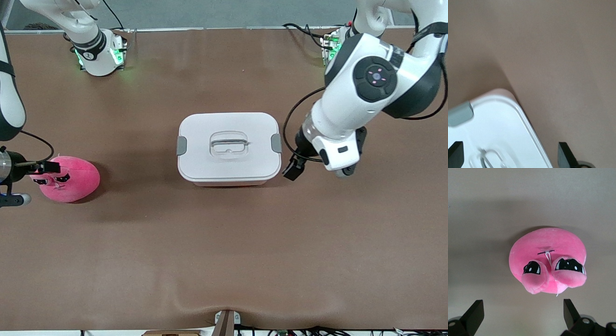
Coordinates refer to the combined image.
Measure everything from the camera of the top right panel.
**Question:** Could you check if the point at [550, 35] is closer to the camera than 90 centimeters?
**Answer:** yes

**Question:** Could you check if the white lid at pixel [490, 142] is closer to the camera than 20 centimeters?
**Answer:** no

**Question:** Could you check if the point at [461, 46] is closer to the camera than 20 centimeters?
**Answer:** no

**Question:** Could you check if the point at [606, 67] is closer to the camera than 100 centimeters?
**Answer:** yes

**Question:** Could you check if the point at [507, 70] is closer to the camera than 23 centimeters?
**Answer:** no

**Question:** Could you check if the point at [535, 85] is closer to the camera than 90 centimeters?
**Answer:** yes

